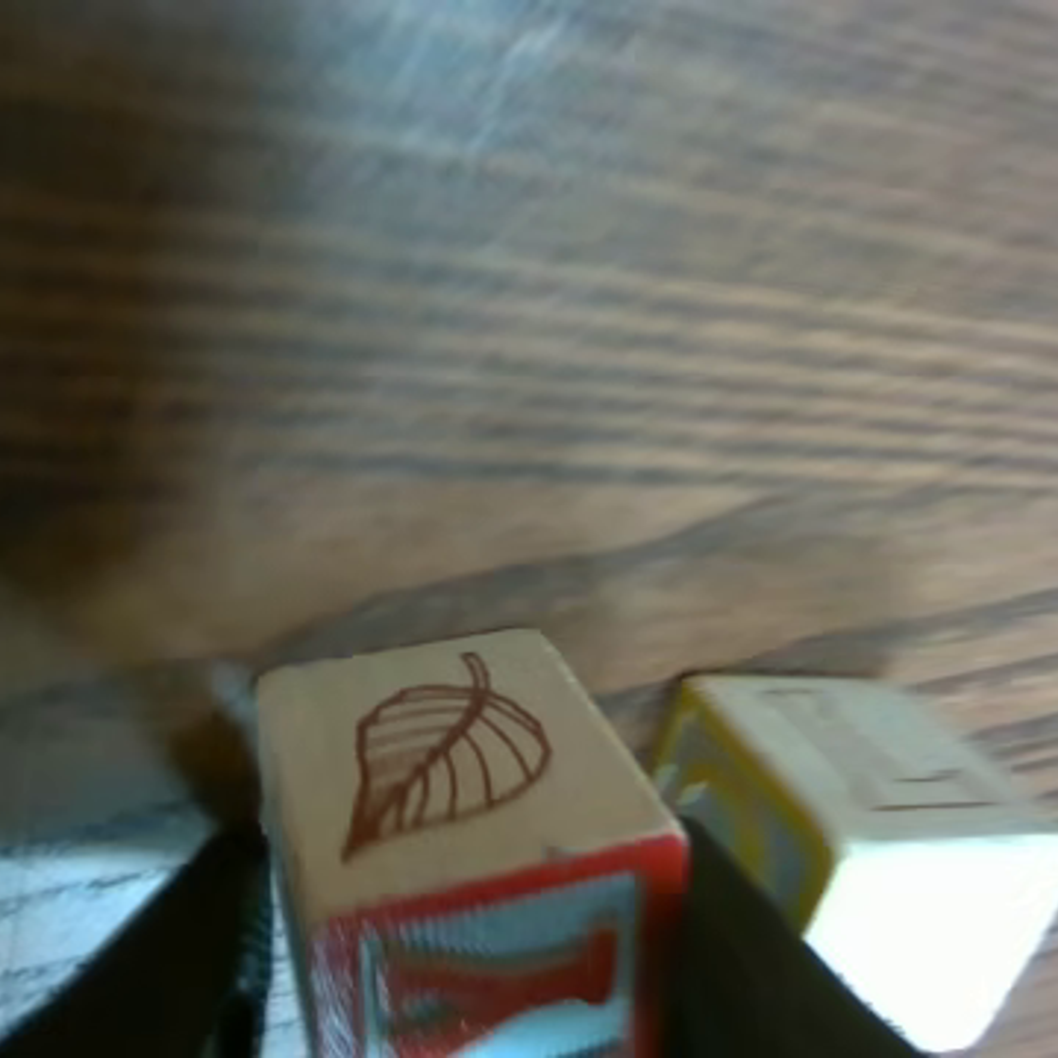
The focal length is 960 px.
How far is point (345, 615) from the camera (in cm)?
9.1
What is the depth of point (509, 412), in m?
0.087
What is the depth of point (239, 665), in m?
0.090
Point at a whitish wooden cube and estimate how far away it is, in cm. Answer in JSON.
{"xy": [912, 862], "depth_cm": 8.5}
